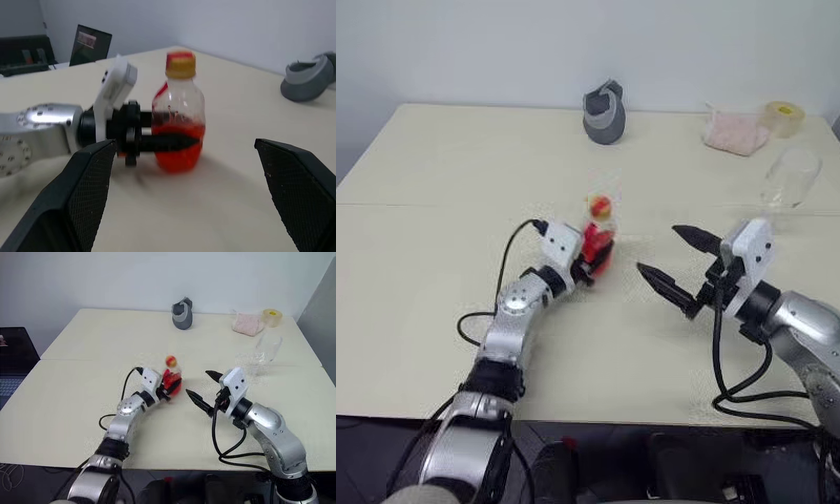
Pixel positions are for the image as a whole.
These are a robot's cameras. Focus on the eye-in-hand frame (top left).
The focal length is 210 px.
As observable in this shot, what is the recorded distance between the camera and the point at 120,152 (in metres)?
0.236

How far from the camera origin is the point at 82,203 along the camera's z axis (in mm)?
64

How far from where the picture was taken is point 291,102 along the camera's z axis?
0.454 meters

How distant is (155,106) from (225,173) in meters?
0.132

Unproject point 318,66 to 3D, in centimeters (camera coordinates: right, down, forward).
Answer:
(31.2, -12.2, 41.6)

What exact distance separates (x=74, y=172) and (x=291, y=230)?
0.079 meters

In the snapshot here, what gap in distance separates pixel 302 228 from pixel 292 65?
0.525 m

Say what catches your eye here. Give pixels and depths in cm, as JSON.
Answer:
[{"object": "bottle", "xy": [178, 112], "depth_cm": 22.5}]

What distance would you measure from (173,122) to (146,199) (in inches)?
3.69

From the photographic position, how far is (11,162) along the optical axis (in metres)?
0.210

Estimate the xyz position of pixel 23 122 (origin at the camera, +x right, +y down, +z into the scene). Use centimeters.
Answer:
(-14.8, -0.5, 21.5)

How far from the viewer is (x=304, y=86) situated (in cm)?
42.4

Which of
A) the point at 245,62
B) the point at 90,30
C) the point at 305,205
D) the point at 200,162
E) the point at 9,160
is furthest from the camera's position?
the point at 90,30

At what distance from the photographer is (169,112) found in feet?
0.740

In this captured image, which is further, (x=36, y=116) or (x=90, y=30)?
(x=90, y=30)

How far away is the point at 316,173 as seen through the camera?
0.065 meters

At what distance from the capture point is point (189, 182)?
0.854 feet

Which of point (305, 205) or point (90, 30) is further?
point (90, 30)
